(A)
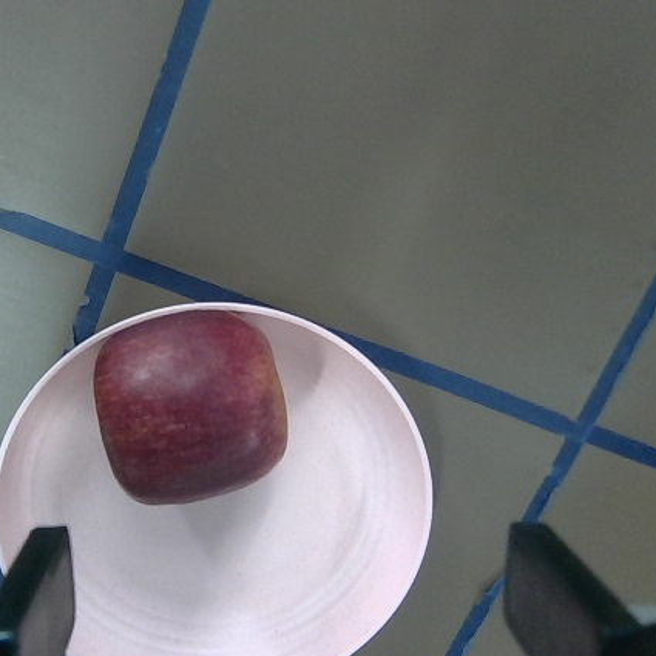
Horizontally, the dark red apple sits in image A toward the left.
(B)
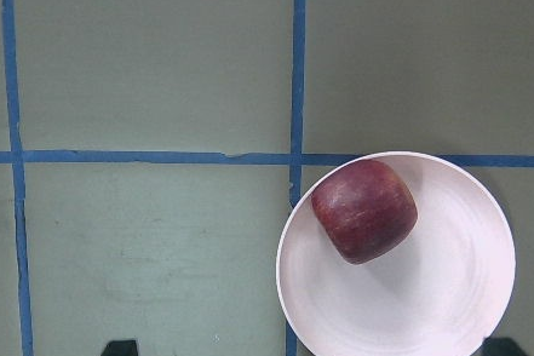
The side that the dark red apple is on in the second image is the right.
